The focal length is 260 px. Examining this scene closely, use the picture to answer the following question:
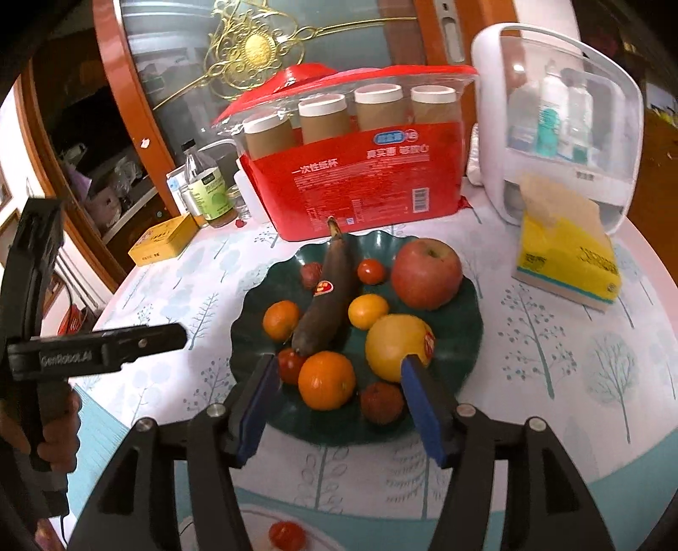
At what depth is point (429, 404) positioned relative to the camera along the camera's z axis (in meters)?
0.08

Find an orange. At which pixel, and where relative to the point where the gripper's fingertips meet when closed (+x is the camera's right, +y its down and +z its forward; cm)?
(326, 379), offset (-1.0, 2.6, 4.8)

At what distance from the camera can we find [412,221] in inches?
13.94

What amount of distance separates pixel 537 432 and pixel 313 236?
35.4 centimetres

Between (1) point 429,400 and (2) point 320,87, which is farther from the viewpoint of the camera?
(2) point 320,87

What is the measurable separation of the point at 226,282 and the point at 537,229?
0.41 meters

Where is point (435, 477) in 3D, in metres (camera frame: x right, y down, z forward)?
(0.071, 0.136, 0.144)

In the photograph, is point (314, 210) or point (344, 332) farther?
point (314, 210)

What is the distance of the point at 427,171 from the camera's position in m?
0.28

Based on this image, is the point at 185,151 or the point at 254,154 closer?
the point at 254,154

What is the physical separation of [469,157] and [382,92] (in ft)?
0.93

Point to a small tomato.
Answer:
[287,535]

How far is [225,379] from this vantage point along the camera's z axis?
0.24m

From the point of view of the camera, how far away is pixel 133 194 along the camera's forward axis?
1086mm

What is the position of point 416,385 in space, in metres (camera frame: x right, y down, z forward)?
(0.030, 0.037, 0.094)

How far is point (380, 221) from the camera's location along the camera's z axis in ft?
1.15

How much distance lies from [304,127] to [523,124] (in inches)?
10.85

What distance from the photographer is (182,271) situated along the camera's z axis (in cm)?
41.5

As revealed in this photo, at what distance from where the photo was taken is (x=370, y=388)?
176 millimetres
